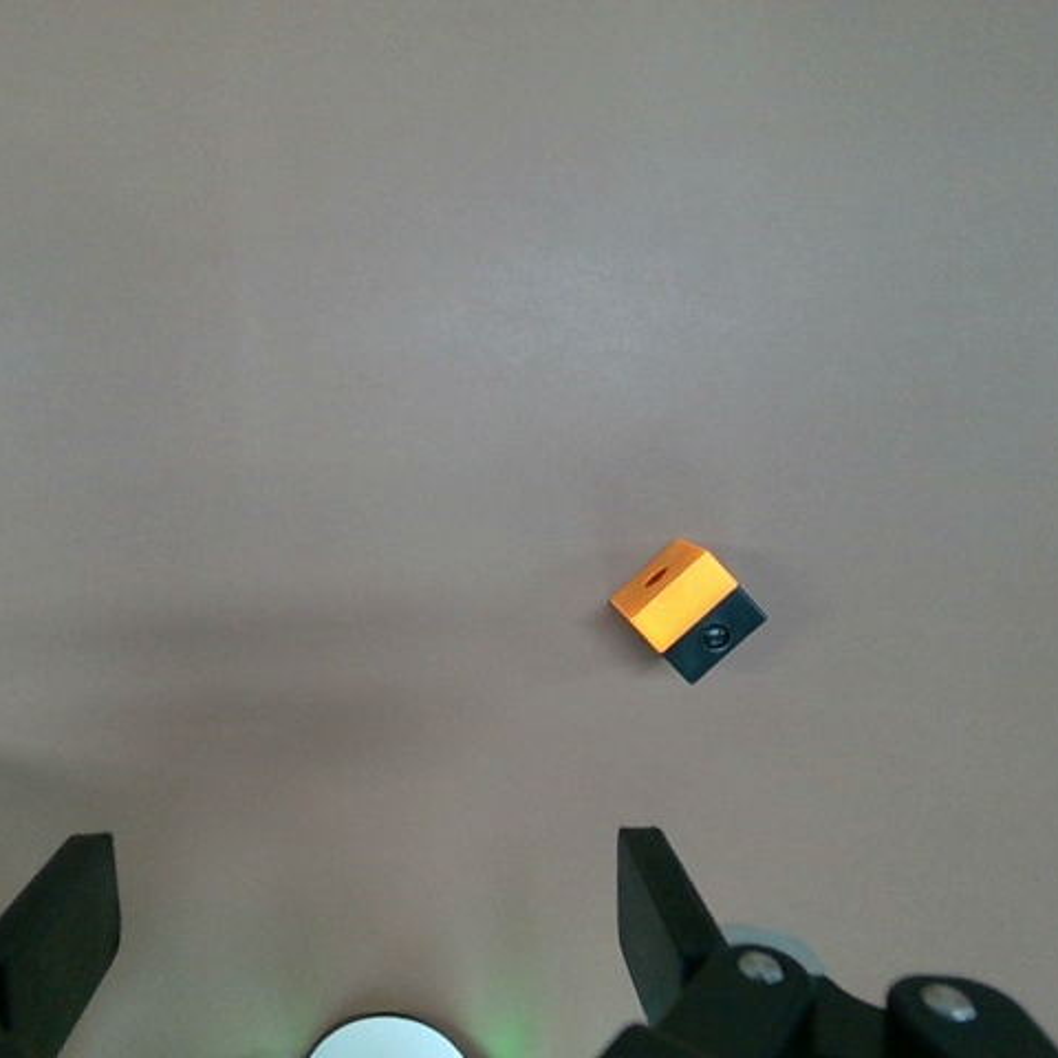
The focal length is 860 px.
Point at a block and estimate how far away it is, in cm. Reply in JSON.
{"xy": [686, 605], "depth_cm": 57.6}
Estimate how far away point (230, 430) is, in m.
0.646
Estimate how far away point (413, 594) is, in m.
0.656
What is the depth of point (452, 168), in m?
0.619
